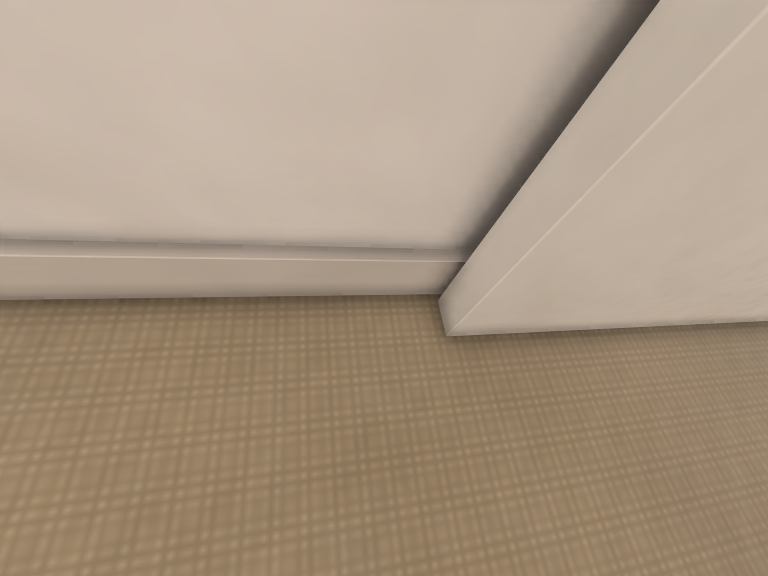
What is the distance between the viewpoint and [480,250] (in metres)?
0.377

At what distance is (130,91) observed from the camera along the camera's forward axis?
0.221 m

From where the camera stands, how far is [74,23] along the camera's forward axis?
18.6 cm

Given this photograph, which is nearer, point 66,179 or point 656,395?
point 66,179

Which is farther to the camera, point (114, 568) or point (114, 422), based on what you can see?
point (114, 422)

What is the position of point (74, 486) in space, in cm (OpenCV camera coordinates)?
(-29.2, 18.7, 30.6)

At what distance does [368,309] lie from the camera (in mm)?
466

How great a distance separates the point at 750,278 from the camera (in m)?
0.427

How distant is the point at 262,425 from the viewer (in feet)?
1.194

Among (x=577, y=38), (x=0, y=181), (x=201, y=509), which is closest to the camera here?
(x=577, y=38)

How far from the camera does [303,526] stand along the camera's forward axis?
32.6cm

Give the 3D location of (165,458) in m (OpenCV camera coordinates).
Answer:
(-0.223, 0.174, 0.331)

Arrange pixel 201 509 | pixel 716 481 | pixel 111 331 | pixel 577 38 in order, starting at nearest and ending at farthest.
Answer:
pixel 577 38
pixel 201 509
pixel 111 331
pixel 716 481

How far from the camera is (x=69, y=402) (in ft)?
1.107

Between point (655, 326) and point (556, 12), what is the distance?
0.566m

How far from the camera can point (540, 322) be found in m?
0.470

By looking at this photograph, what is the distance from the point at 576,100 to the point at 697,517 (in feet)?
1.740

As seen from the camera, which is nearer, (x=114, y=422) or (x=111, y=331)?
(x=114, y=422)

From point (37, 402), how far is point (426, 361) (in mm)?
429

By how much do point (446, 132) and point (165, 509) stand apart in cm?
43.7

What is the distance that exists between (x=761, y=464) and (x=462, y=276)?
52.9 cm

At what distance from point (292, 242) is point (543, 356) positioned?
1.301ft

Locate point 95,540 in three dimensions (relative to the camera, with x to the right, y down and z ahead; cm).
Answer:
(-25.9, 22.6, 29.0)
